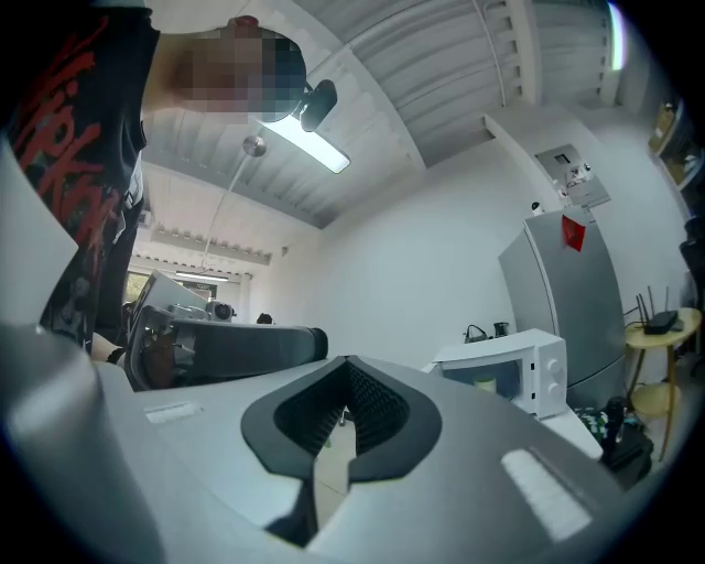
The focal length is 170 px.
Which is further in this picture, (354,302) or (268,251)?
(268,251)

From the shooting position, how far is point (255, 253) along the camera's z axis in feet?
10.936

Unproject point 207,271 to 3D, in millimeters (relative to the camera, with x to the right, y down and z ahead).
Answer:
(-3749, -152, 3577)

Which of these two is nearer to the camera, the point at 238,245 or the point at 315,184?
the point at 315,184

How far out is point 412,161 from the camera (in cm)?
156.2

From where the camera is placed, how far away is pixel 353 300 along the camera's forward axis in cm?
197.2

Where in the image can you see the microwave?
[518,370]

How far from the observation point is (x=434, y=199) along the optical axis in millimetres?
1527

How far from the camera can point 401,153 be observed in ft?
5.200

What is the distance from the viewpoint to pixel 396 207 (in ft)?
5.917

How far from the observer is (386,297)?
1713 mm

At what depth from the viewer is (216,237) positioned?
2.522m

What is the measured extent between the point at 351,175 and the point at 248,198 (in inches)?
50.07

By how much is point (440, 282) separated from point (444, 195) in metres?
0.886

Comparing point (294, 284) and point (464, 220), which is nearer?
point (464, 220)

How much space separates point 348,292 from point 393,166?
1.623m

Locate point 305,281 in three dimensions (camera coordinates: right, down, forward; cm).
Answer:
(-72.8, 6.5, 261.1)

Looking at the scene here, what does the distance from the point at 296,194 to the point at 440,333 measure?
2300mm
